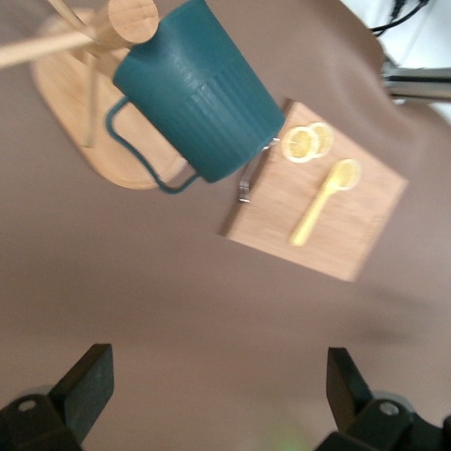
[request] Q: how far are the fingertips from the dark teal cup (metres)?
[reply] 0.164 m.
